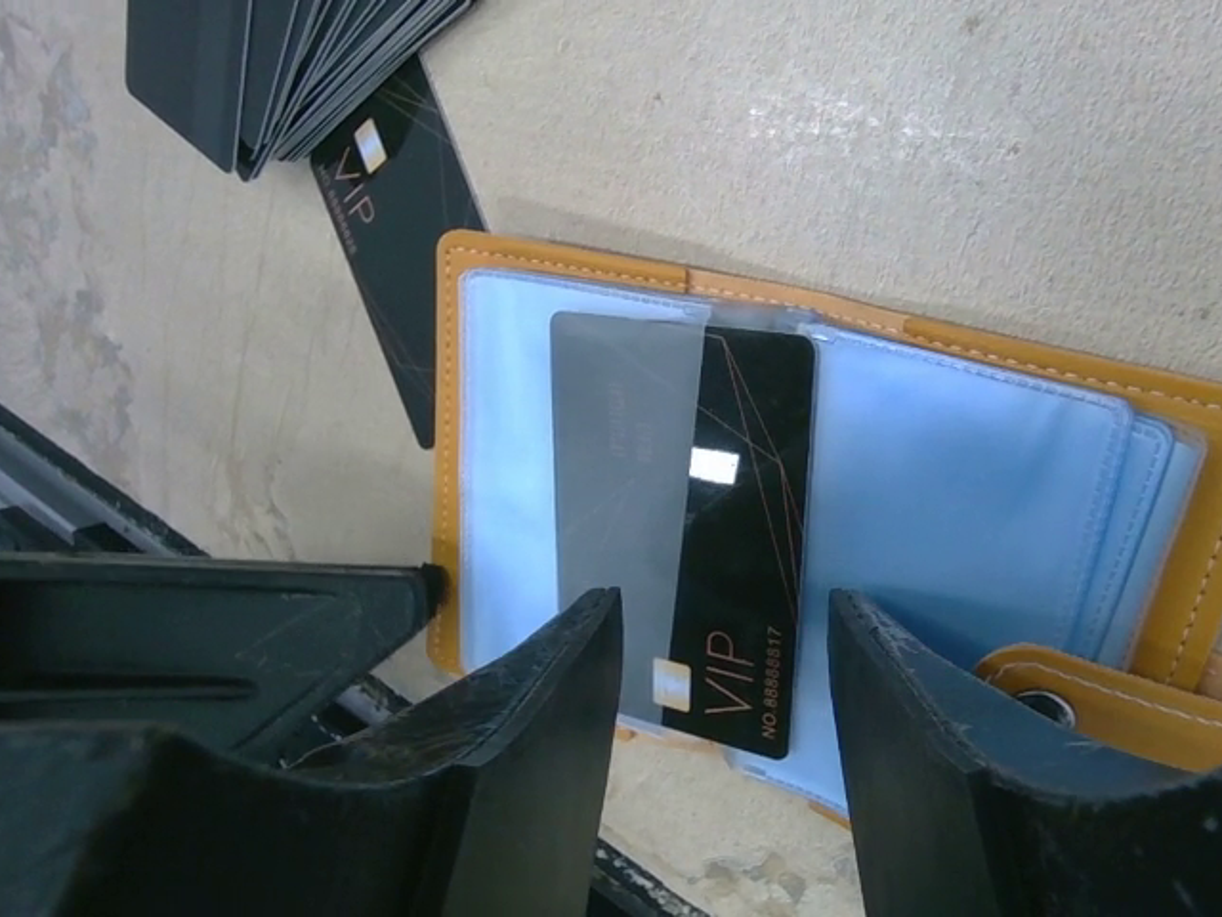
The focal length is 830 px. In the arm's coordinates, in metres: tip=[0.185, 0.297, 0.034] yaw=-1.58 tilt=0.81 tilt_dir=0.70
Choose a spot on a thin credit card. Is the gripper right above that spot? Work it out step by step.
Thin credit card: pixel (736, 625)
Where the gripper would land: (754, 597)
Error right in the picture ≈ -0.004 m
Error up in the picture ≈ -0.007 m
Picture right, in the arm's axes = (cos(yaw), sin(yaw)) = (cos(-1.58), sin(-1.58)) = (-0.009, -1.000)
Picture up, in the arm's axes = (-sin(yaw), cos(yaw)) = (1.000, -0.009)
Move = error right · picture right + error up · picture up = -0.004 · (-0.009, -1.000) + (-0.007) · (1.000, -0.009) = (-0.007, 0.004) m
Target = tip + move = (0.185, 0.297) + (-0.007, 0.004) = (0.178, 0.301) m
Distance to move = √((-0.007)² + 0.004²) = 0.008 m
Lined up (within 0.02 m)? 0.008 < 0.02, so yes
